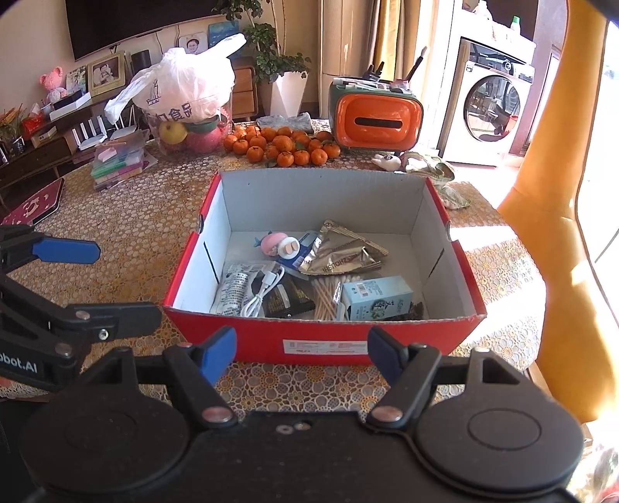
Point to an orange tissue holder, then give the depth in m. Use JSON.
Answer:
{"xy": [377, 122], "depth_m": 0.528}

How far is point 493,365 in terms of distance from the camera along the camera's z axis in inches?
2.84

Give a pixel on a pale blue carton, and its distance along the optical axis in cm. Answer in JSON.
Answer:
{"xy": [377, 299], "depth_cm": 28.0}

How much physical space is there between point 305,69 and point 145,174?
4.400ft

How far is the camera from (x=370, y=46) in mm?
1118

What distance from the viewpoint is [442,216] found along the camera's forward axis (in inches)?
11.89

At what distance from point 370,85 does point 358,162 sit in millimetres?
178

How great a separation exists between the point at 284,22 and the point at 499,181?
1.712 meters

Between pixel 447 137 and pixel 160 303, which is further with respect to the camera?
pixel 447 137

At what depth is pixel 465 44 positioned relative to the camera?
3.351 feet

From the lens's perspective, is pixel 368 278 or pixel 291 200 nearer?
pixel 368 278

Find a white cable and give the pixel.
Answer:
(263, 288)

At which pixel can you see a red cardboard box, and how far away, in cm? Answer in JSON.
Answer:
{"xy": [309, 344], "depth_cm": 24.8}

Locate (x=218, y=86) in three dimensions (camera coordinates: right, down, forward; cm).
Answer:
(-17.6, -37.0, 50.1)

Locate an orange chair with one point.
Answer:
(560, 239)

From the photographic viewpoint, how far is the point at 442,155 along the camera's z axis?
1.563 m

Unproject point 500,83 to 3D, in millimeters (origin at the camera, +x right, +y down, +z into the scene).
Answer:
(1264, -1160, 1245)

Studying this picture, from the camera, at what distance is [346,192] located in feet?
1.224

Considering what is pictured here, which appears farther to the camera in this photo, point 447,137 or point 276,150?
point 447,137

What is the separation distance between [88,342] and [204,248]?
0.219 metres

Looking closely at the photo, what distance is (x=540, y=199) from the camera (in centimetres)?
47.5

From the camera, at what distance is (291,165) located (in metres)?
0.553

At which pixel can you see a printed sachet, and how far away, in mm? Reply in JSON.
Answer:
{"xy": [232, 288], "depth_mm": 337}
